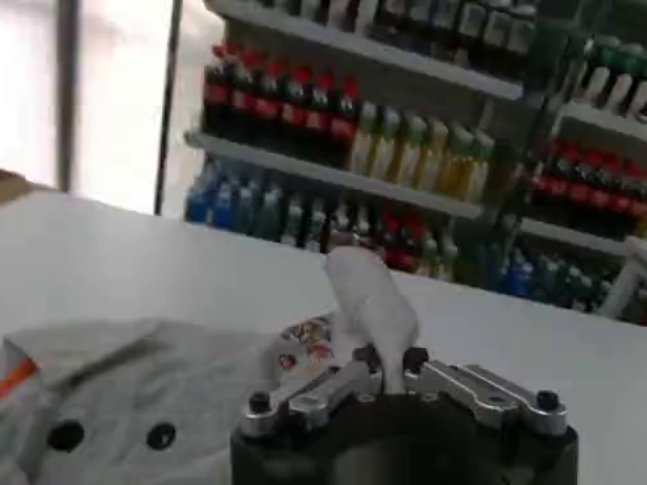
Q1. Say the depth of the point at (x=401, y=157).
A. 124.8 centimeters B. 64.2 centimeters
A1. A.

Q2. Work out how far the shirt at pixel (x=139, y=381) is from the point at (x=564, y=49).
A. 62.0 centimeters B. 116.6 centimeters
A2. B.

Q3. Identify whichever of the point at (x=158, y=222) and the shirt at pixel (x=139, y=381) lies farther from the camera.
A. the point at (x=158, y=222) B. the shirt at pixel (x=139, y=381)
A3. A.

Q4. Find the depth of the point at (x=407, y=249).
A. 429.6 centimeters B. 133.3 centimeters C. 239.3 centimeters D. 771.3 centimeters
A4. B.

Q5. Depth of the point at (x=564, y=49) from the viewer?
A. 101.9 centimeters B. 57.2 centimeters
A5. A.

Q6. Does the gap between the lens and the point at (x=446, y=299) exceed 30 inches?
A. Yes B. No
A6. B.

